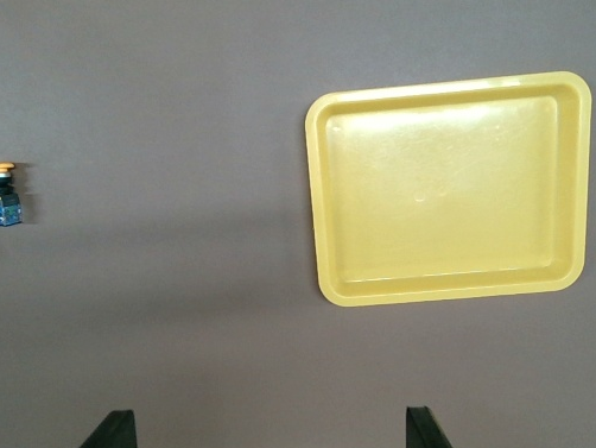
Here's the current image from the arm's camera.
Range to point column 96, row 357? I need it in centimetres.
63.9

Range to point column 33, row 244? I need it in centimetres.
61.6

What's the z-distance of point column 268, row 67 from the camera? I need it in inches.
22.3

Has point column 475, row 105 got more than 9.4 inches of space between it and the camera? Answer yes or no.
yes

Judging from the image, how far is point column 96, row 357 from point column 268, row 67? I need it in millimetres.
458

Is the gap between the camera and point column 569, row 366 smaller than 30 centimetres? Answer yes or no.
no

